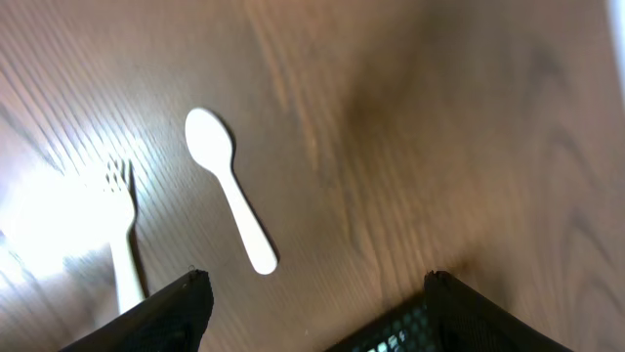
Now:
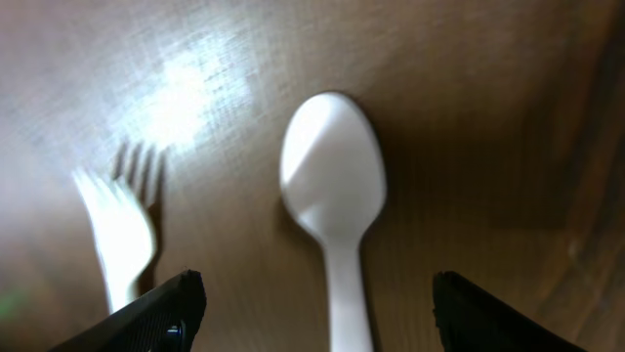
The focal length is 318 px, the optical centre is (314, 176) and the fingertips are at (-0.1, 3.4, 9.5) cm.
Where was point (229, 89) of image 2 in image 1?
[156, 120]
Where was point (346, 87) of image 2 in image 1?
[204, 104]
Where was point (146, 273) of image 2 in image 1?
[132, 230]
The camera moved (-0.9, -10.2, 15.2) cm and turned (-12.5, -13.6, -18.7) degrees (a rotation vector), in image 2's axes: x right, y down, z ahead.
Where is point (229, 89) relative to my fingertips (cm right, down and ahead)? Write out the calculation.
In image 1: (156, 120)
Lens distortion: small
With the camera's turn undone = (156, 120) rotated by (12.5, 13.6, 18.7) degrees = (269, 16)
Disparity in y = 16 − 89 = -73 px
Pixels from centre = 16 − 176 = -160 px
Depth = (focal length × move down − pixels from centre × move ahead) / disparity = (318 × (-10.2) − (-160) × 15.2) / (-73) = (-3243.6 − (-2432)) / (-73) = -811.6 / (-73) = 11.1 cm
Right of the camera = (x − centre x) × depth / focal length = (229 − 314) × 11.1 / 318 = -3.0 cm
Down from the camera = (y − centre y) × depth / focal length = (89 − 176) × 11.1 / 318 = -3.0 cm
Offset = (right, down, depth) − fingertips = (-3.0, -3.0, 11.1) − (-0.1, 3.4, 9.5) = (-2.9, -6.4, 1.6) cm
Is that point where the fingertips would close? no
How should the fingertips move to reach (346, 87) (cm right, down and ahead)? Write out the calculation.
In image 1: (204, 104)
Lens distortion: small
With the camera's turn undone = (204, 104) rotated by (12.5, 13.6, 18.7) degrees = (318, 10)
Disparity in y = 10 − 87 = -77 px
Pixels from centre = 10 − 176 = -166 px
Depth = (focal length × move down − pixels from centre × move ahead) / disparity = (318 × (-10.2) − (-166) × 15.2) / (-77) = (-3243.6 − (-2523.2)) / (-77) = -720.4 / (-77) = 9.4 cm
Right of the camera = (x − centre x) × depth / focal length = (346 − 314) × 9.4 / 318 = 0.9 cm
Down from the camera = (y − centre y) × depth / focal length = (87 − 176) × 9.4 / 318 = -2.6 cm
Offset = (right, down, depth) − fingertips = (0.9, -2.6, 9.4) − (-0.1, 3.4, 9.5) = (1.0, -6.0, -0.1) cm
Is that point where the fingertips would close? no
